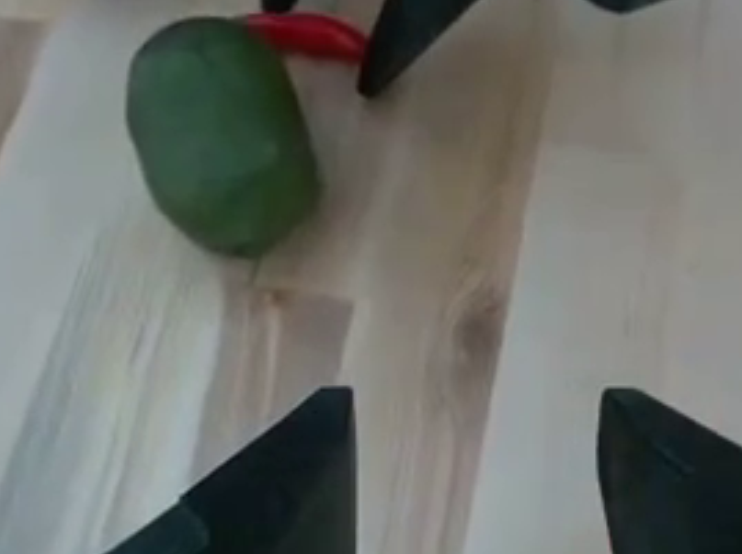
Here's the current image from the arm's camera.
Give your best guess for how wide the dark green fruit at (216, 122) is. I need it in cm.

5 centimeters

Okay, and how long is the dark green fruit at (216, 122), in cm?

7 centimeters

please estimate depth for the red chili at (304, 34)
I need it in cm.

29 centimeters

